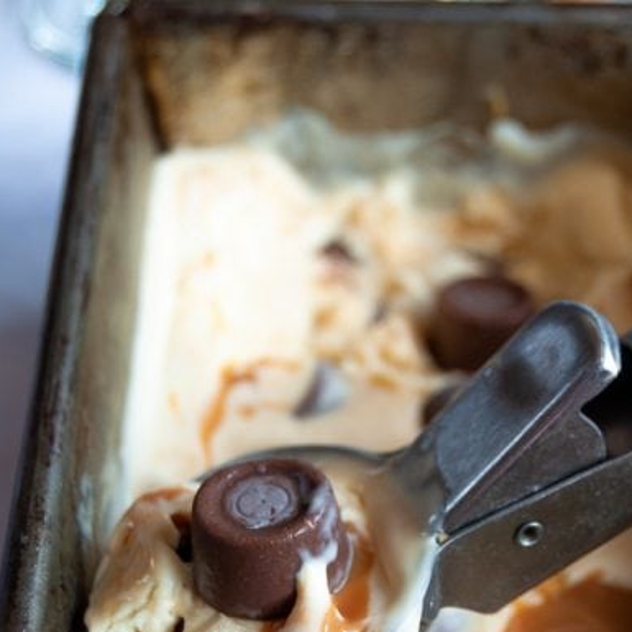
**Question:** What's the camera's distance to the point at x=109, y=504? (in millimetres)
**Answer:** It's about 341 millimetres away.

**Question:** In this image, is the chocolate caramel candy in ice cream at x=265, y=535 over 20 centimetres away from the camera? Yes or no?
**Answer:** Yes

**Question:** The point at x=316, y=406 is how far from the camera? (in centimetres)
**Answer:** Approximately 37.6 centimetres.

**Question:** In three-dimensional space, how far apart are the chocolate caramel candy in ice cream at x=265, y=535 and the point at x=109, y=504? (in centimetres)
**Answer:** Roughly 5.3 centimetres in a straight line.

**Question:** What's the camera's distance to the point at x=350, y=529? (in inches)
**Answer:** 12.5 inches from the camera.

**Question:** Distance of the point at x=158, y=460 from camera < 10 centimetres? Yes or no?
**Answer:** No

